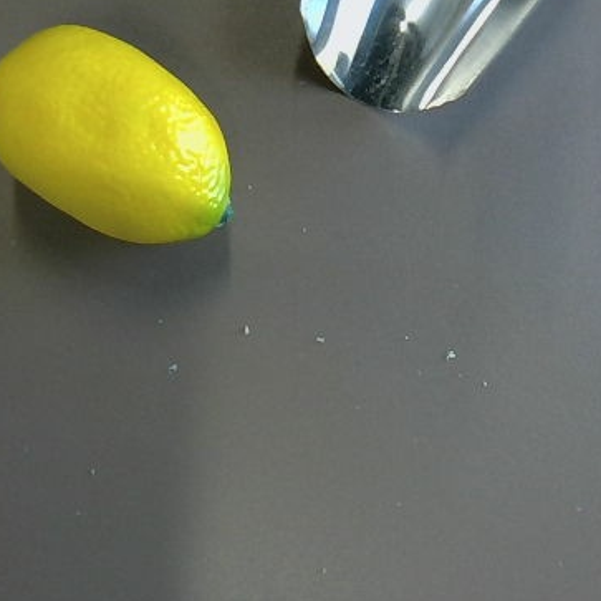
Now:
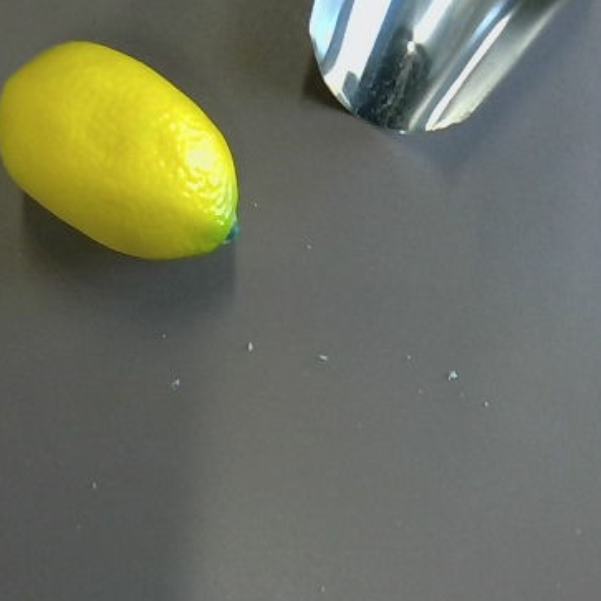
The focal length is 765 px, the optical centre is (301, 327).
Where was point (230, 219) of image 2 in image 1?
[224, 202]
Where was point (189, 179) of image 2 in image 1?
[181, 162]
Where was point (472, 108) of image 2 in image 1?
[467, 86]
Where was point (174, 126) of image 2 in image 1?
[165, 109]
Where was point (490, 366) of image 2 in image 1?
[488, 346]
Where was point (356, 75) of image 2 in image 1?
[349, 54]
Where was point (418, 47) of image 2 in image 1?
[410, 25]
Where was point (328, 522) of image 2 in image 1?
[328, 504]
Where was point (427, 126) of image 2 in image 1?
[421, 105]
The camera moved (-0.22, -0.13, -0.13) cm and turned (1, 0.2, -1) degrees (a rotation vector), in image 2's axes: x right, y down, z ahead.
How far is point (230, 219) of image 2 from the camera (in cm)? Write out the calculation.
In image 1: (224, 202)
Lens distortion: small
Corrected for the turn = (224, 202) rotated by (-1, -0.2, 1) degrees = (224, 214)
Parallax in x = 224 - 230 = -6 px, too small to triangulate
Estimated depth ≈ 27.0 cm
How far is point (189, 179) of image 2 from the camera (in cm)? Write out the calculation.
In image 1: (181, 162)
Lens distortion: small
Corrected for the turn = (181, 162) rotated by (-1, -0.2, 1) degrees = (181, 174)
Parallax in x = 181 - 189 = -8 px, too small to triangulate
Estimated depth ≈ 25.2 cm
